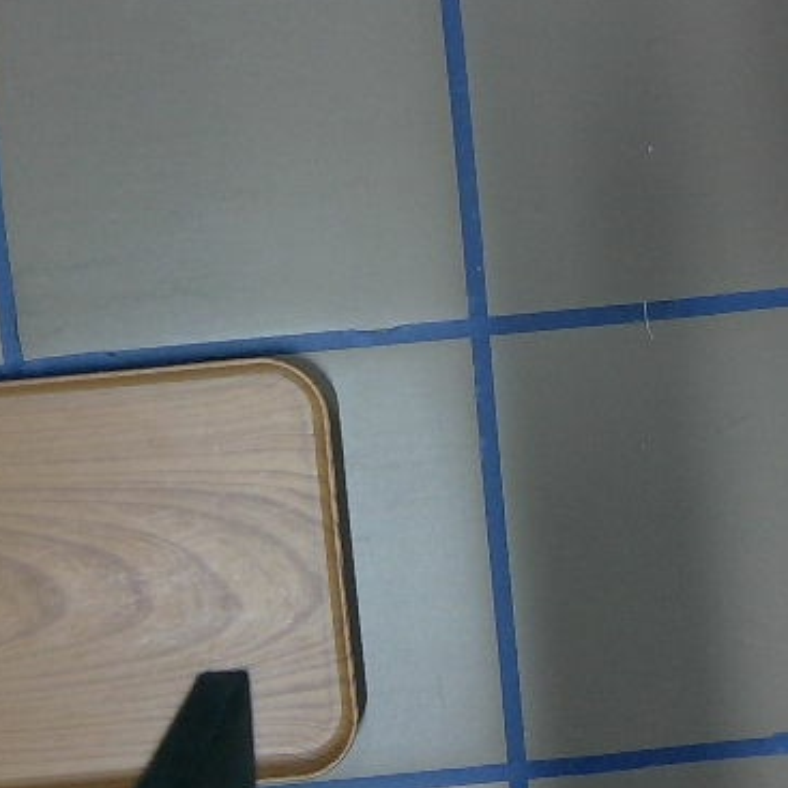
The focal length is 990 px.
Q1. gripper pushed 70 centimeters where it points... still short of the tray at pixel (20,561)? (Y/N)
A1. N

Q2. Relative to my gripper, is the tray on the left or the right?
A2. My answer: left.

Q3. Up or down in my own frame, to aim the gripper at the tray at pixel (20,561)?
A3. Move down.

